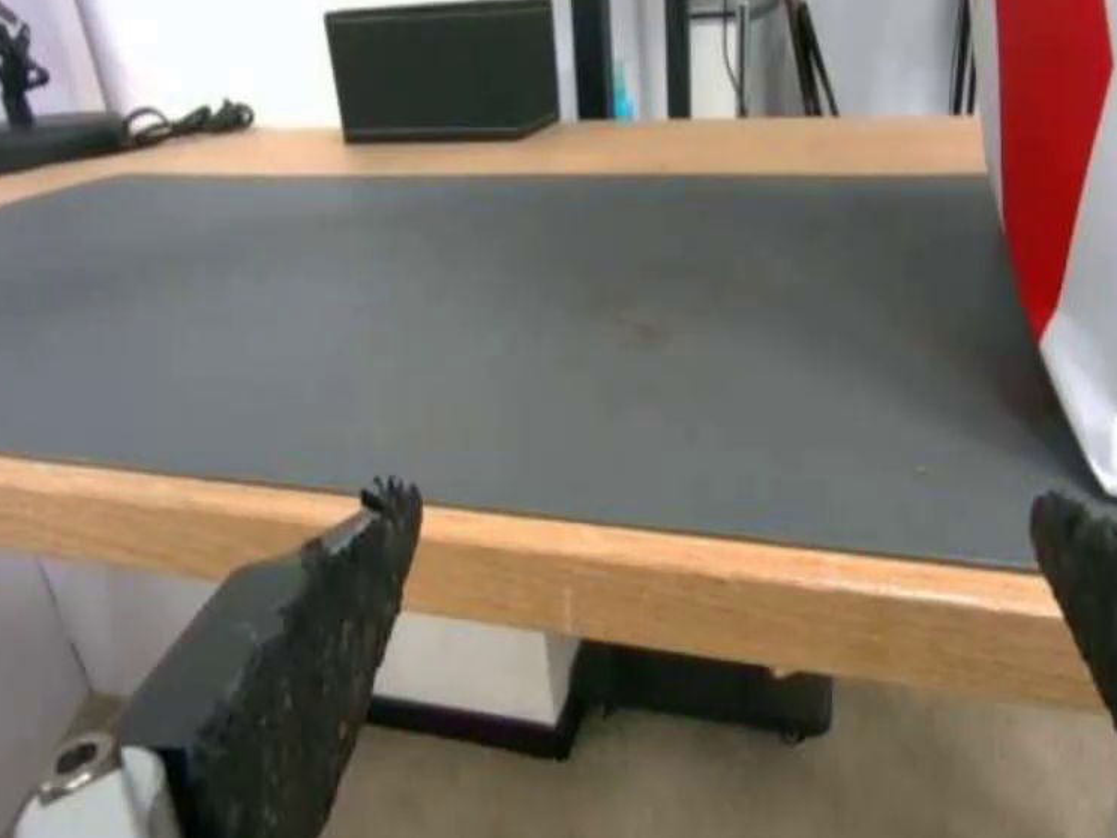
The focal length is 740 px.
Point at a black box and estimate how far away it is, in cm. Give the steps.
Pixel: (464, 71)
Edges: (334, 81), (555, 65)
Size in the image = sqrt((555 - 334)**2 + (81 - 65)**2) = 222 px
Real size ~ 22.6 cm
Distance from the camera = focal length * real size / size in the image = 740 * 22.6 / 222 = 75.3 cm
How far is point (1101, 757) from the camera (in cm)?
116.9
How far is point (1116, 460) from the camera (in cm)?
20.5
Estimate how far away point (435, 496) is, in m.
0.241
